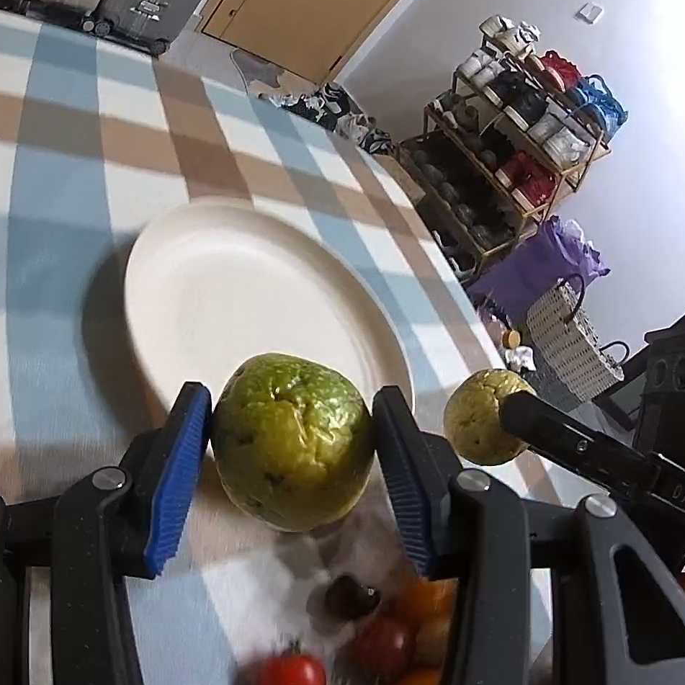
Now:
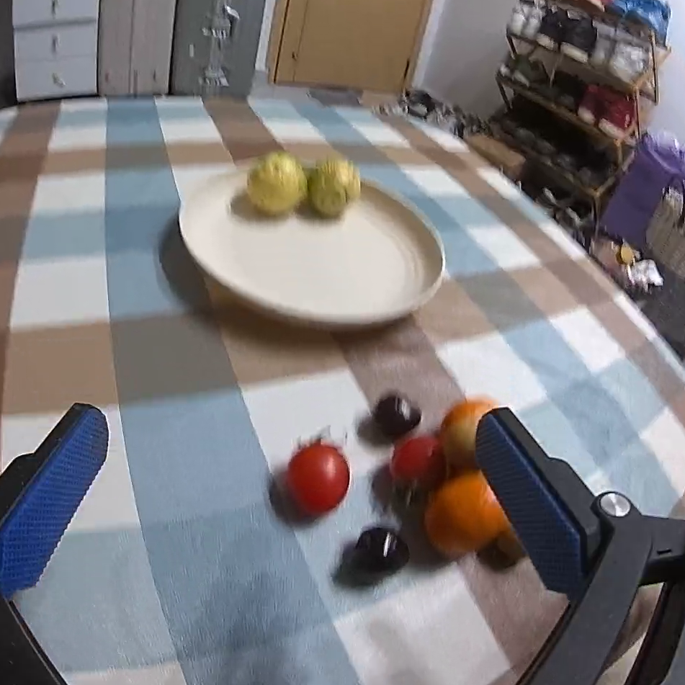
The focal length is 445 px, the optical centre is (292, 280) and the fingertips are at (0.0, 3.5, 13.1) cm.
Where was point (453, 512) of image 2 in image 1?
out of view
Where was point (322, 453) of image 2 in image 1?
[300, 663]
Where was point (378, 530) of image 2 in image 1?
out of view
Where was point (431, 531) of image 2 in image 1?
out of view
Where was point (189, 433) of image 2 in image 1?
[146, 621]
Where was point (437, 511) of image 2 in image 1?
out of view
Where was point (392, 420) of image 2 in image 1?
[352, 604]
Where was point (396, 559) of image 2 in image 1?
out of view
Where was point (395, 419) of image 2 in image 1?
[355, 604]
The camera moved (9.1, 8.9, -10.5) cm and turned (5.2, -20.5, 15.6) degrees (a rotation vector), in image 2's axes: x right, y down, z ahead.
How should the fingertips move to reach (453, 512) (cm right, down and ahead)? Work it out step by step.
Same point in image 1: out of view, so can't triangulate
Depth ~ 18.8 cm
Right of the camera ~ 8.0 cm
Down from the camera ~ 11.5 cm
From the fingertips = (right, down, depth) - fingertips = (8.0, 11.5, 18.8) - (0.0, 3.5, 13.1) = (8.0, 8.0, 5.7) cm
Between the fingers? no
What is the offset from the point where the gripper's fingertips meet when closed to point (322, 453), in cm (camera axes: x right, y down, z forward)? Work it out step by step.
Same point in image 1: (300, 663)
Lens distortion: too large to triangulate
Depth ~ 21.2 cm
Right of the camera ~ 1.5 cm
Down from the camera ~ 8.7 cm
From the fingertips = (right, down, depth) - fingertips = (1.5, 8.7, 21.2) - (0.0, 3.5, 13.1) = (1.5, 5.2, 8.1) cm
Between the fingers? no
